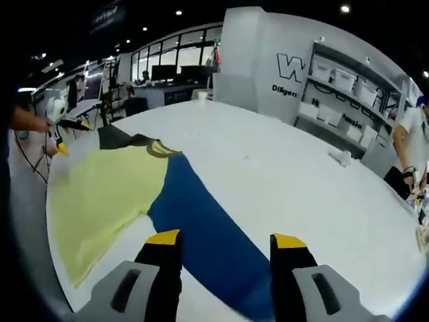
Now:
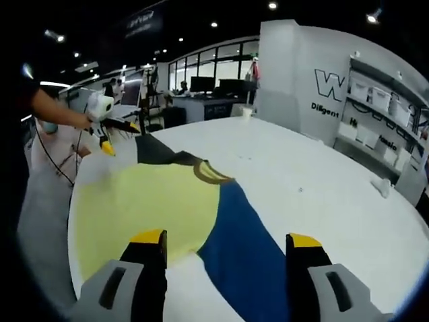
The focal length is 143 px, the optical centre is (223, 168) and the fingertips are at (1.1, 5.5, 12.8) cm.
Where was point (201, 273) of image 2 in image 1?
[150, 231]
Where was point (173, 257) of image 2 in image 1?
[127, 220]
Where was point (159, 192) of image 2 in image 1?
[117, 170]
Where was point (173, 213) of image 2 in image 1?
[128, 185]
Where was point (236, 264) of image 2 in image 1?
[179, 220]
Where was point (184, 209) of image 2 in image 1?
[137, 180]
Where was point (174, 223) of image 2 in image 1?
[128, 193]
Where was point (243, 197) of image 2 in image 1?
[188, 165]
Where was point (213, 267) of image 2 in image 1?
[160, 224]
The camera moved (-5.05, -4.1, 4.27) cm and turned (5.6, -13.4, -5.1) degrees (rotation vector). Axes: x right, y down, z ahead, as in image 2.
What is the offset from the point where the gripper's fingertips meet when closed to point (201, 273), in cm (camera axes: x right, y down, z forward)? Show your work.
In image 1: (150, 231)
Lens distortion: too large to triangulate
Depth by eye ≈ 17.4 cm
Right of the camera ≈ -3.4 cm
Down from the camera ≈ 16.2 cm
Offset = (right, down, depth) − fingertips = (-3.4, 16.2, 17.4) − (1.1, 5.5, 12.8) = (-4.5, 10.7, 4.6) cm
Between the fingers? no
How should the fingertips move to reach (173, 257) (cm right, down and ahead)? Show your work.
In image 1: (127, 220)
Lens distortion: too large to triangulate
Depth by eye ≈ 18.6 cm
Right of the camera ≈ -8.0 cm
Down from the camera ≈ 14.2 cm
Offset = (right, down, depth) − fingertips = (-8.0, 14.2, 18.6) − (1.1, 5.5, 12.8) = (-9.1, 8.7, 5.8) cm
Between the fingers? no
